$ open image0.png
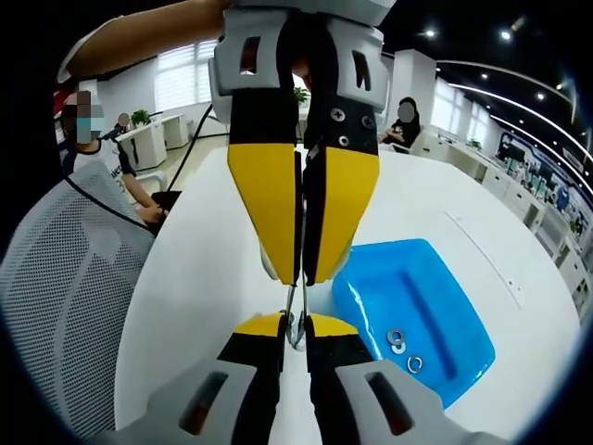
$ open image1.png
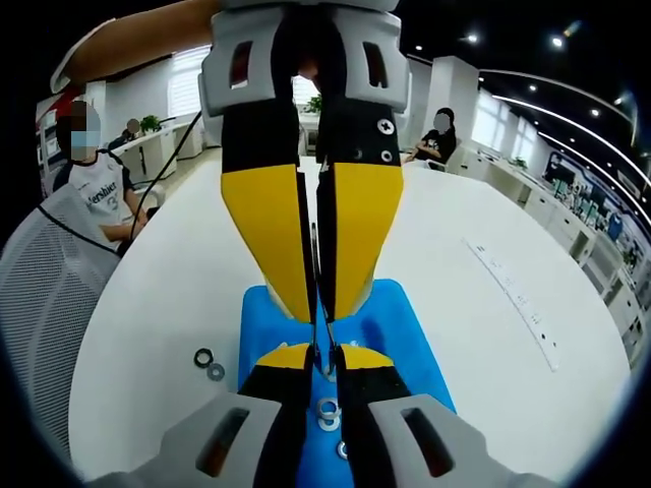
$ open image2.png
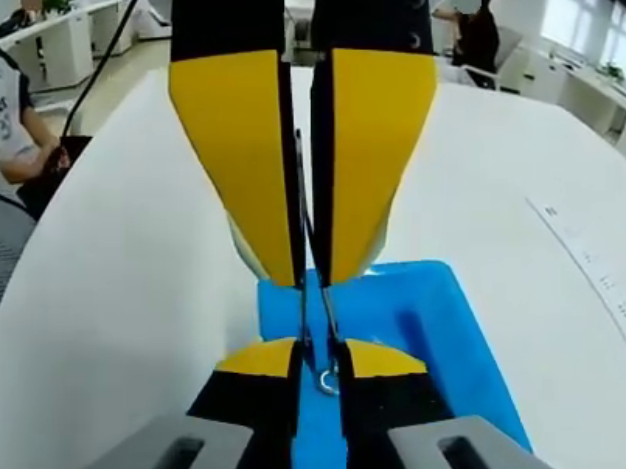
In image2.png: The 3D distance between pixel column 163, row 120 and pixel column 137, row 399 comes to 37.6 cm.
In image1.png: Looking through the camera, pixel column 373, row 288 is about 16.8 cm away.
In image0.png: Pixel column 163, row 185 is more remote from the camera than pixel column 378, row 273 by 58.8 cm.
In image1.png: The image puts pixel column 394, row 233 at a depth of 32.6 cm.
